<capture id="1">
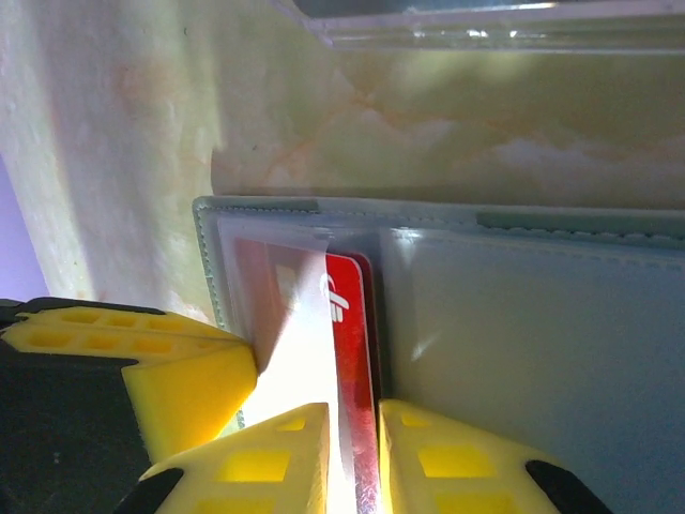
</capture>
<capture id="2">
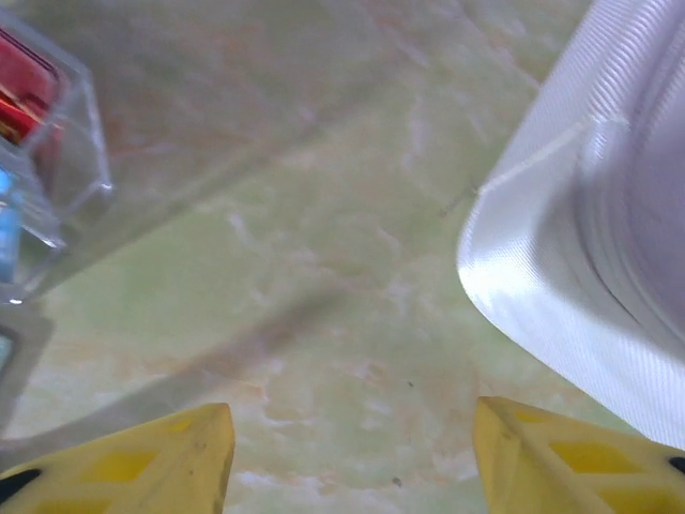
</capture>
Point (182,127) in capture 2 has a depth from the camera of 191 mm.
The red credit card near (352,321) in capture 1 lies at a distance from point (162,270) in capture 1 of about 133 mm.
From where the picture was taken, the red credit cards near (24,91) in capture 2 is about 131 mm away.
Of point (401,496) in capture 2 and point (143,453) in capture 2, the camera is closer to point (143,453) in capture 2.
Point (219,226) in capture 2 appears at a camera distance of 186 mm.
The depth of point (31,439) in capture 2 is 160 mm.
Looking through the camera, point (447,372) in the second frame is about 194 mm away.
